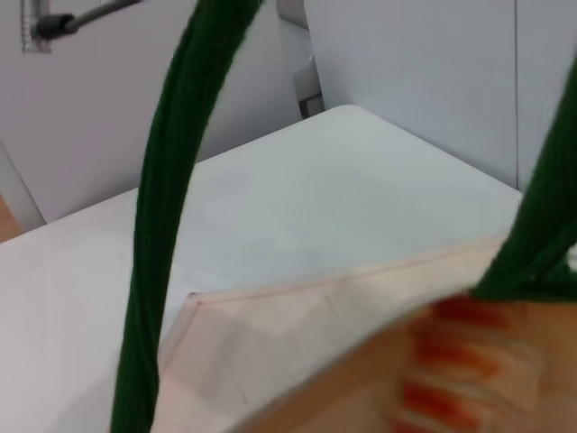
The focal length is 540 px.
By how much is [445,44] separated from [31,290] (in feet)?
1.595

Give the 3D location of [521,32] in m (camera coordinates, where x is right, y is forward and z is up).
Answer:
(0.185, 0.449, 0.151)

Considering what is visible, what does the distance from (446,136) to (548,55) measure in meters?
0.190

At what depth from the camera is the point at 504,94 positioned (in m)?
0.505

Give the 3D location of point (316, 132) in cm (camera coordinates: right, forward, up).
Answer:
(3.0, 72.7, 11.4)

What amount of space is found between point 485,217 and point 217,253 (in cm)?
25.8

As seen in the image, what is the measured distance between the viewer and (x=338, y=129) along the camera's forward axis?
2.361ft

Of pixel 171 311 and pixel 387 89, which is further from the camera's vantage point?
pixel 387 89

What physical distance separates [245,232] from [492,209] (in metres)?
0.243

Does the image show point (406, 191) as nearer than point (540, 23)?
No

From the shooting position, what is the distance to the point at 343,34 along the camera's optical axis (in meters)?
0.722

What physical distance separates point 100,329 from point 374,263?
0.820 ft

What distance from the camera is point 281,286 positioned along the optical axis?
478mm

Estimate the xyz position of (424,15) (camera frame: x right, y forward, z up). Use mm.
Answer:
(130, 554, 203)

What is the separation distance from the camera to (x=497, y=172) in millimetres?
558

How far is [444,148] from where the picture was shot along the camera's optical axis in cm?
62.6

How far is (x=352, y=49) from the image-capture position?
27.92 inches

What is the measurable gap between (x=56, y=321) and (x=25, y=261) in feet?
0.443

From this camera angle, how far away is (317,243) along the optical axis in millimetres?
526

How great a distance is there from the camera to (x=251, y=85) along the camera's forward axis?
785 millimetres

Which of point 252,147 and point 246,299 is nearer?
point 246,299
